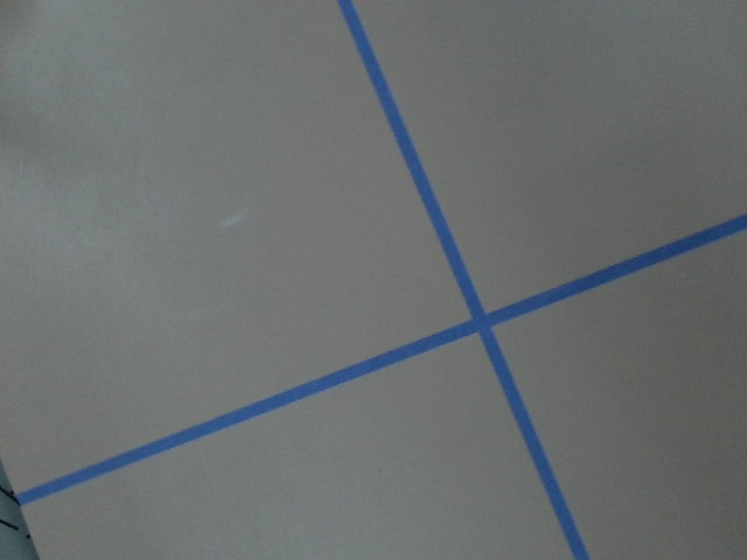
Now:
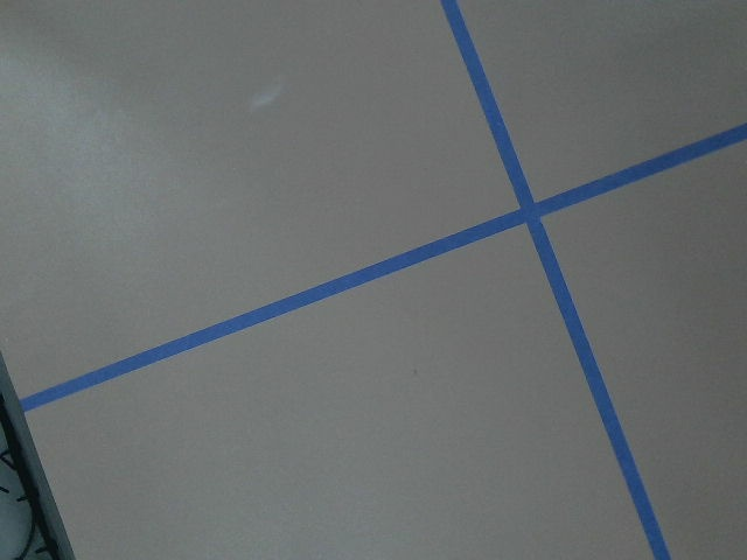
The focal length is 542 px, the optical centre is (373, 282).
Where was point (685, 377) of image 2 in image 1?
[630, 474]
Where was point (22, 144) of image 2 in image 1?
[13, 261]
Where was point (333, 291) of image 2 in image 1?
[302, 396]
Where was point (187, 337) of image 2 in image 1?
[169, 439]
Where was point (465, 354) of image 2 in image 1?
[425, 454]
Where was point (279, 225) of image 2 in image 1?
[250, 336]
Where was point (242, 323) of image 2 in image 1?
[219, 426]
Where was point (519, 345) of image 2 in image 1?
[475, 446]
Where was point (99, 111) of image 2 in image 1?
[82, 231]
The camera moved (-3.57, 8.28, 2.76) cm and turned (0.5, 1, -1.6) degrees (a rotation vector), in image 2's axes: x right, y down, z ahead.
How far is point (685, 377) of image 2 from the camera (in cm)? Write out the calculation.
Same point in image 1: (630, 474)
Lens distortion: small
Without the rotation = (630, 474) rotated by (-0.5, -1, 1.6) degrees = (614, 485)
Shift in y = 485 - 377 = 108 px
Pixels from centre = 485 - 282 = 203 px
Depth = (focal length · move down - pixels from centre · move ahead) / shift = (542 · 8.28 - 203 · 2.76) / 108 = (4487.76 - 560.28) / 108 = 3927.48 / 108 = 36.4 cm
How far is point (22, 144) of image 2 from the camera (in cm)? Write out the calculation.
Same point in image 1: (13, 261)
Lens distortion: small
Without the rotation = (13, 261) rotated by (-0.5, -1, 1.6) degrees = (0, 255)
Shift in y = 255 - 144 = 111 px
Pixels from centre = 255 - 282 = -27 px
Depth = (focal length · move down - pixels from centre · move ahead) / shift = (542 · 8.28 - (-27) · 2.76) / 111 = (4487.76 - (-74.52)) / 111 = 4562.28 / 111 = 41.1 cm
